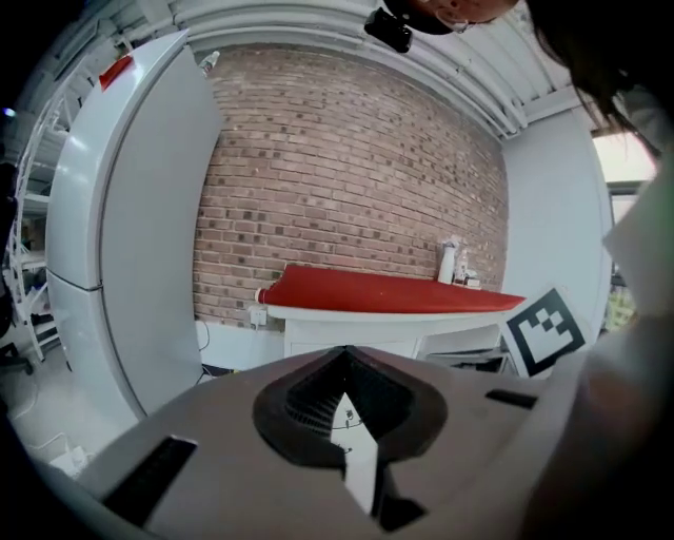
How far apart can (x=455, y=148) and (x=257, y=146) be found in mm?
1506

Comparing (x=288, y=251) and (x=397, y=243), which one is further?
(x=397, y=243)

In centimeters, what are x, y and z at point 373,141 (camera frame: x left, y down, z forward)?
(-22.1, -78.1, 82.7)

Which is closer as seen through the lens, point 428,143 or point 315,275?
point 315,275

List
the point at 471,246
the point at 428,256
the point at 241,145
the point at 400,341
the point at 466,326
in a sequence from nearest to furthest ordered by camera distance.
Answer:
the point at 400,341 → the point at 466,326 → the point at 241,145 → the point at 428,256 → the point at 471,246

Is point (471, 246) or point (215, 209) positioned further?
point (471, 246)

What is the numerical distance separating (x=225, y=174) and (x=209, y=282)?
1.945 feet

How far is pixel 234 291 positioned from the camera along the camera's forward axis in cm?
76.7

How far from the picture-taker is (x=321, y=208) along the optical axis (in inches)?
32.15

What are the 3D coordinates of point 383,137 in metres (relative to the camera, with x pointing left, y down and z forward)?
(-0.298, -0.837, 0.837)

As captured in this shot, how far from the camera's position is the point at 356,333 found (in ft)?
1.020

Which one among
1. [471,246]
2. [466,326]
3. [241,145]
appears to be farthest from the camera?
[471,246]

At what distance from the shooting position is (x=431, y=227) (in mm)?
981

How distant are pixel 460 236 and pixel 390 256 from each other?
68.2cm

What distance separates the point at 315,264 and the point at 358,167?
2.013 ft

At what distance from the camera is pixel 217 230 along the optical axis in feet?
2.333

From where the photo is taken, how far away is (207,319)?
2.444 feet

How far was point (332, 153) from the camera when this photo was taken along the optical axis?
0.787 m

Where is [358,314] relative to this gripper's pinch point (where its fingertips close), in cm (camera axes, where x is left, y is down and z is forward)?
(-2.5, 2.1, 13.3)

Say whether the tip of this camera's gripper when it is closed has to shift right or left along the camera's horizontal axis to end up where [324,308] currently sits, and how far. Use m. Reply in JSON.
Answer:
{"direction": "left", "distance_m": 0.029}

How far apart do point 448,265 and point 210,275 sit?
4.637 feet

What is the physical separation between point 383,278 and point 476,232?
1.095 m

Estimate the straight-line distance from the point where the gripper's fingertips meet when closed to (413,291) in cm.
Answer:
42.8

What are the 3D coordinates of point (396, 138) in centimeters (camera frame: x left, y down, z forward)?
(-39.2, -85.9, 85.5)

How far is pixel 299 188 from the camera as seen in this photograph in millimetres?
778

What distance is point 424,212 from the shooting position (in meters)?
0.957

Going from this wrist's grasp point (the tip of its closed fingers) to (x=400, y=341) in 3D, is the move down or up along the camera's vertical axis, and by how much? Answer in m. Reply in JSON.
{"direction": "down", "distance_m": 0.121}
